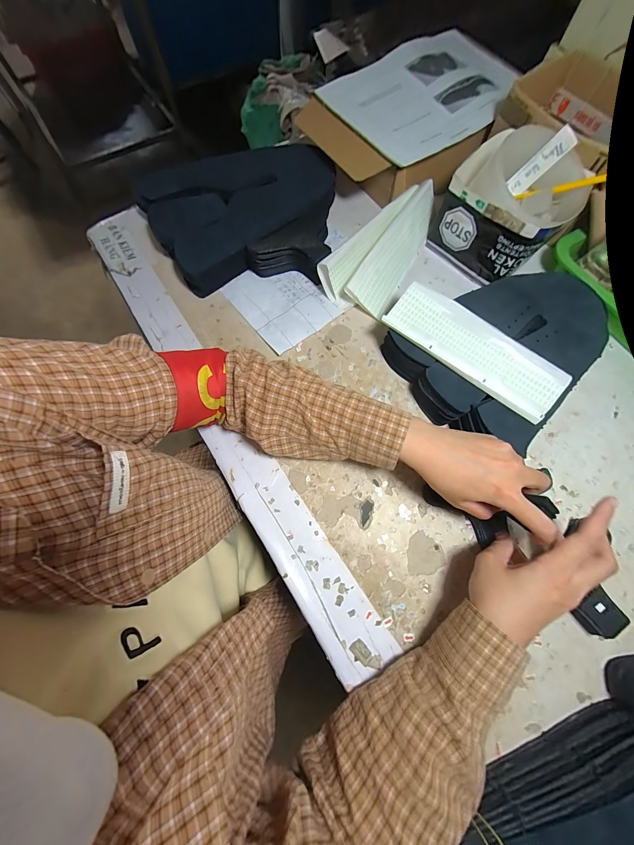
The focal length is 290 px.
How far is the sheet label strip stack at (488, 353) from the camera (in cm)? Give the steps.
Edges: (396, 301), (555, 403)
Real size ≈ 21.5 cm
Size in the image = √((555 − 396)² + (403 − 301)²) = 189 px
Depth = focal length × real size / size in the image = 290 × 21.5 / 189 = 33.0 cm
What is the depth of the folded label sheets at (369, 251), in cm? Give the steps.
Edges: (321, 285), (433, 188)
Real size ≈ 21.3 cm
Size in the image = √((433 − 321)² + (285 − 188)²) = 148 px
Depth = focal length × real size / size in the image = 290 × 21.3 / 148 = 41.7 cm
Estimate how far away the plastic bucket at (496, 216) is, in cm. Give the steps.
Edges: (454, 261), (574, 150)
Real size ≈ 22.2 cm
Size in the image = √((574 − 454)² + (261 − 150)²) = 163 px
Depth = focal length × real size / size in the image = 290 × 22.2 / 163 = 39.5 cm
